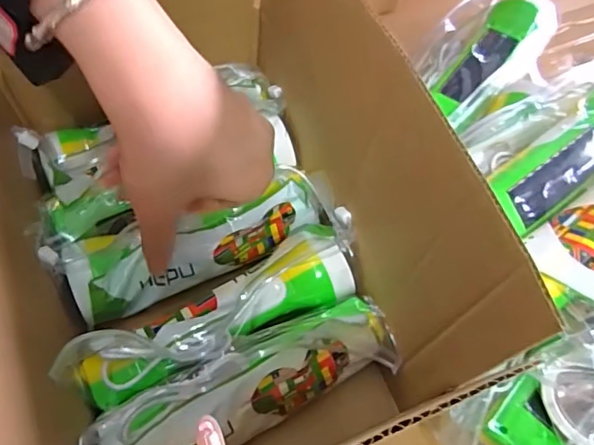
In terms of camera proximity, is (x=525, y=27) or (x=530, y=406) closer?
(x=530, y=406)

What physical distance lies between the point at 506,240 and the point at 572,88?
27.4 cm

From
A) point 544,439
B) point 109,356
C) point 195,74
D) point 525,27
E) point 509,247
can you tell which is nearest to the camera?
point 509,247

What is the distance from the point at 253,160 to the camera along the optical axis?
261 mm

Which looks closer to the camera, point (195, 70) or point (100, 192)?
point (195, 70)

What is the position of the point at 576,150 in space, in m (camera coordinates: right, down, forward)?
(0.185, -0.049, 0.373)

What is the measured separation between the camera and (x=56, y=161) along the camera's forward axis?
1.126 feet

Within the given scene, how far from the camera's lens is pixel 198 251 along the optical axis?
0.33 meters

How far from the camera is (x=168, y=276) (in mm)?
336

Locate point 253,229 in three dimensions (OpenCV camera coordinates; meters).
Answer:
(-0.028, 0.004, 0.344)

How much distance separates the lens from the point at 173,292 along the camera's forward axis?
34.7 centimetres

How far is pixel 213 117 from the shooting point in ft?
0.74

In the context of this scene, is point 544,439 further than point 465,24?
No

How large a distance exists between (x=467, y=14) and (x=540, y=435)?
357 millimetres

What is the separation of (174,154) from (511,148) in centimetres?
26.1

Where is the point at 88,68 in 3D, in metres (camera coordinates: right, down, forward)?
(-0.080, -0.059, 0.198)

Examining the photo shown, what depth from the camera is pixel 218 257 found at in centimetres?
34.4

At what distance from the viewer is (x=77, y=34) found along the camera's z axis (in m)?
0.19

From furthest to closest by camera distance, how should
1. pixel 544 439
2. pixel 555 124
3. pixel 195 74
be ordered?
pixel 555 124, pixel 544 439, pixel 195 74

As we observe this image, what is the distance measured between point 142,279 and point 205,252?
4.4 cm

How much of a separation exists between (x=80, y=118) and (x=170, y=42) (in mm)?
195

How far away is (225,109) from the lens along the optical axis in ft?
0.77

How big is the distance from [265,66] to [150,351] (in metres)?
0.21
